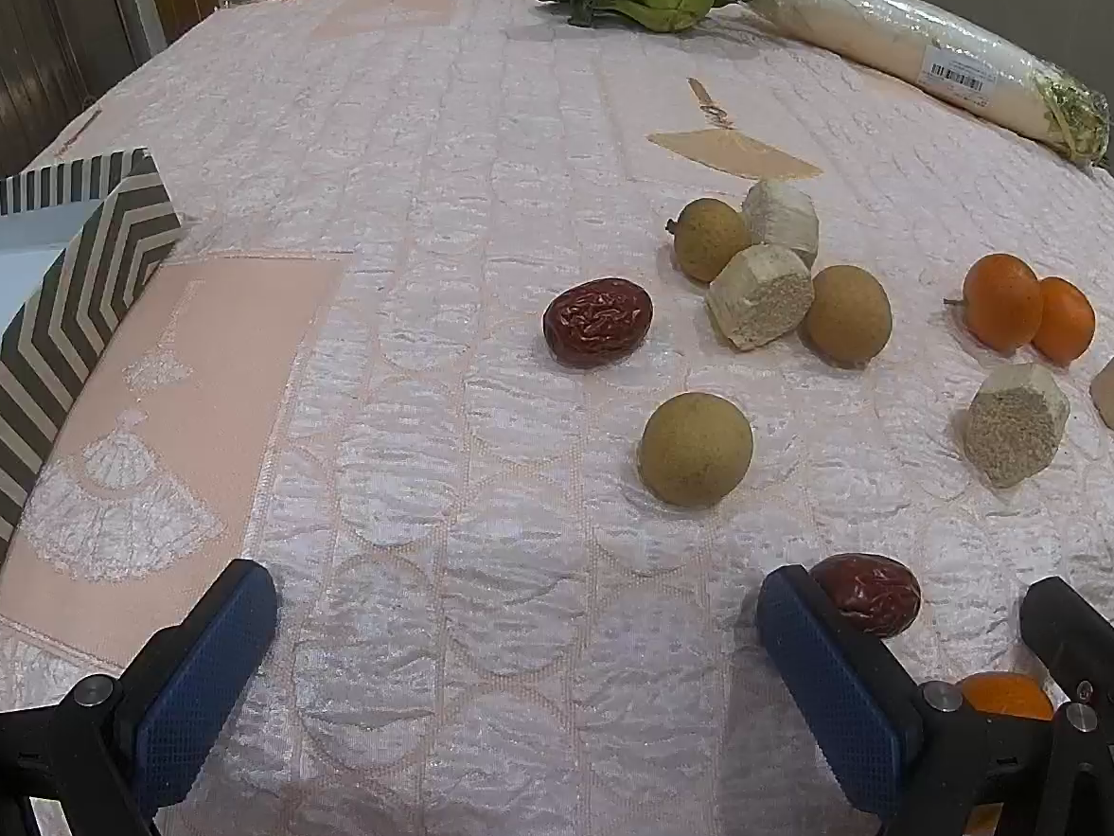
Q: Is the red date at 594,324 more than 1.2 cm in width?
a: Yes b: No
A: a: Yes
